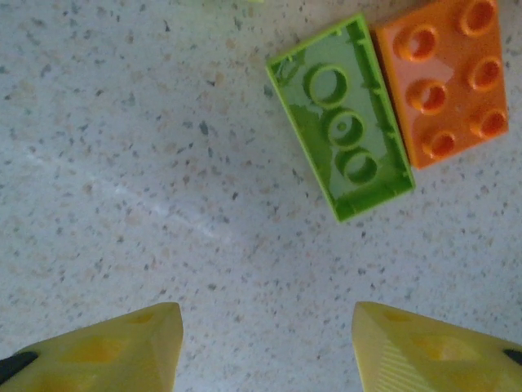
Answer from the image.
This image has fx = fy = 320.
hey, is the gripper to the right of the upturned lime green brick at (342, 118) right now?
[A] No
[B] Yes
A

Considering the location of the orange brick at (444, 77), what displacement along the camera's left/right, up/down and forward/back would the upturned lime green brick at (342, 118) need to reach it?
[A] right by 2.8 cm, up by 0.9 cm, back by 1.2 cm
[B] left by 2.8 cm, up by 0.9 cm, back by 1.2 cm
A

